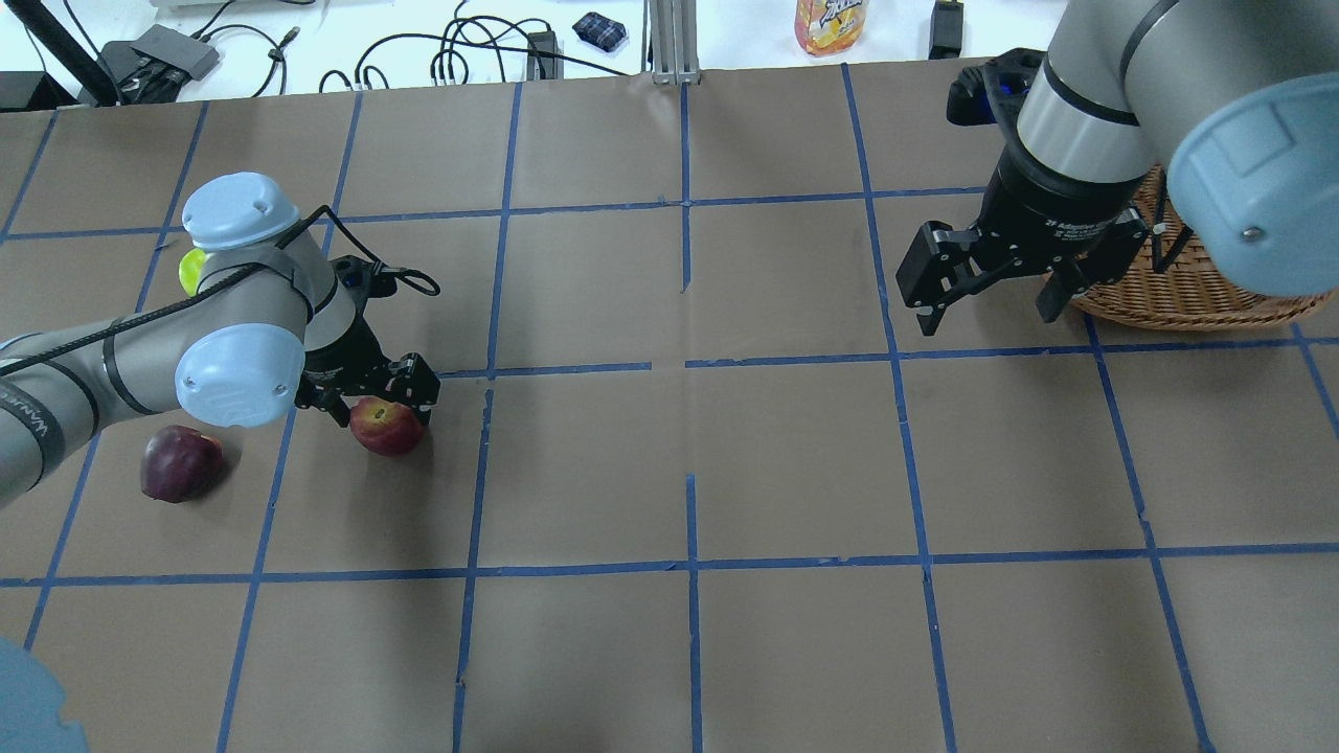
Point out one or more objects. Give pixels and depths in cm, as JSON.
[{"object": "dark red apple", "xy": [178, 463], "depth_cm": 79.7}, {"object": "dark blue checked pouch", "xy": [604, 32], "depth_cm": 120.8}, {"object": "orange juice bottle", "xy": [820, 25], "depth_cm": 114.6}, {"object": "black usb hub", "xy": [168, 48], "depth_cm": 123.5}, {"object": "black power adapter", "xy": [945, 25], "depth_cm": 115.8}, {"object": "aluminium frame post", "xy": [672, 23], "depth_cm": 97.5}]
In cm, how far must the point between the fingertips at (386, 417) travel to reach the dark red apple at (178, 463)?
22.5
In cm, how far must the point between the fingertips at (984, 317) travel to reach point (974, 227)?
10.7
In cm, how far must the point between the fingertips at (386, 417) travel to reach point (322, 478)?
11.7
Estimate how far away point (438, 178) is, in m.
1.031
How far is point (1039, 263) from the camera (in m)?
0.479
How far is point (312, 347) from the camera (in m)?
0.656
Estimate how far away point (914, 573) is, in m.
0.770
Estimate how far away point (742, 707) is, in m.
0.721
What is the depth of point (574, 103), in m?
1.068
